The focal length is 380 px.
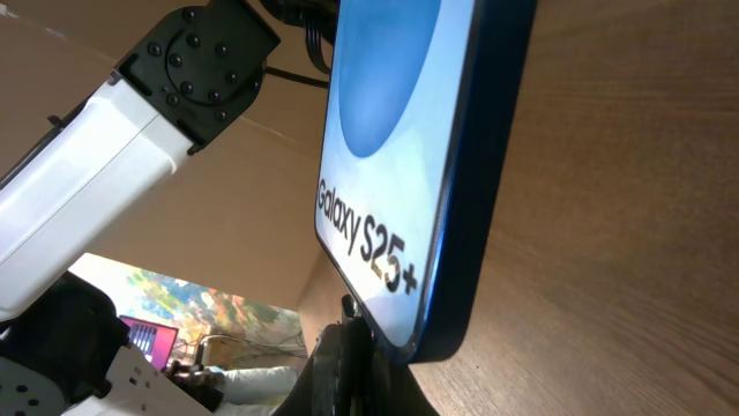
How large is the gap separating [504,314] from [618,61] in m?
0.261

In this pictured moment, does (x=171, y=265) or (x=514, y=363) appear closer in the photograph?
(x=514, y=363)

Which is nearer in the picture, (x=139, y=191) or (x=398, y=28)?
(x=398, y=28)

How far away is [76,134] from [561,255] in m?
0.363

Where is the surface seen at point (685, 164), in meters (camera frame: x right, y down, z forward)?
(0.226, -0.030, 0.263)

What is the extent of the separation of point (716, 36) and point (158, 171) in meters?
0.400

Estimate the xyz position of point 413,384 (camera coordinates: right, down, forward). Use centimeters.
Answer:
(0.8, 3.1, 6.5)

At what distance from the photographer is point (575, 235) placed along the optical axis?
0.321 m

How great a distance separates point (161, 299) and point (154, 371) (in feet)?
7.430

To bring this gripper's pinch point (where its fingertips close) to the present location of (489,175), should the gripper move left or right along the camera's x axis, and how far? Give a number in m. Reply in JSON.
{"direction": "right", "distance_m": 0.017}

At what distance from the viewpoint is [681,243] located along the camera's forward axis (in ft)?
0.815

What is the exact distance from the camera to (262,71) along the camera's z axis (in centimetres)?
21.3

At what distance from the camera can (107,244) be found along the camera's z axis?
82.4 centimetres

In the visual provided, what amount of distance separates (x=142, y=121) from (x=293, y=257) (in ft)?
2.446

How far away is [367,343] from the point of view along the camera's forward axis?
0.083 metres

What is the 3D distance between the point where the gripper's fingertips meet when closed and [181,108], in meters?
0.176

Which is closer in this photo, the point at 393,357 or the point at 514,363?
the point at 393,357

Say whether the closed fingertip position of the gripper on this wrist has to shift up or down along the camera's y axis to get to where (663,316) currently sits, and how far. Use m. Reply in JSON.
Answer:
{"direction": "down", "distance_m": 0.037}

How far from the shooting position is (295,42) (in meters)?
0.796

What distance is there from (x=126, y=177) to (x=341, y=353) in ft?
0.658

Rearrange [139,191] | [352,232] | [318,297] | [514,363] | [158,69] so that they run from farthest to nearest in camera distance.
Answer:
[318,297], [514,363], [139,191], [158,69], [352,232]

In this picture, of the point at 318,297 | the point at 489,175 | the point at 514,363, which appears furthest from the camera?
the point at 318,297

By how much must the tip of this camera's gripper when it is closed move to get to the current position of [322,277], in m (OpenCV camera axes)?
(-0.100, 0.129, 0.769)

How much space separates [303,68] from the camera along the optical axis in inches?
32.21

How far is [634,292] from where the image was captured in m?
0.263

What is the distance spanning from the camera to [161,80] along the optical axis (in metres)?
0.201

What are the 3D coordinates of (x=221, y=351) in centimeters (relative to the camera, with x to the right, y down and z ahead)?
(-90.7, 90.7, 233.0)
